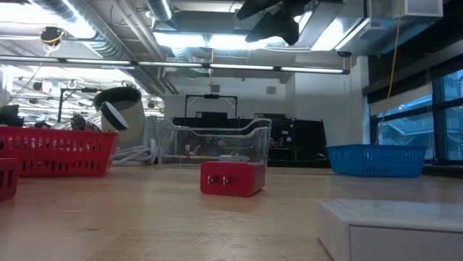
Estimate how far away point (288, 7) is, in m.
0.396
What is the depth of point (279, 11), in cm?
43.7
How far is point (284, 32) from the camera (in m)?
0.420
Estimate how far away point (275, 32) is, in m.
0.423
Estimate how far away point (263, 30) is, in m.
0.428
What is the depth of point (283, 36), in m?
0.430
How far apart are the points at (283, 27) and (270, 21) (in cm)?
2.6
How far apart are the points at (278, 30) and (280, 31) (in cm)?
0.4
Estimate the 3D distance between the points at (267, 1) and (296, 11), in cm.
8.2
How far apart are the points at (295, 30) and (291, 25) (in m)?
0.019
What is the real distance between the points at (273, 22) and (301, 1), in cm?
6.6
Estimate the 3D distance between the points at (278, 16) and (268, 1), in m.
0.095
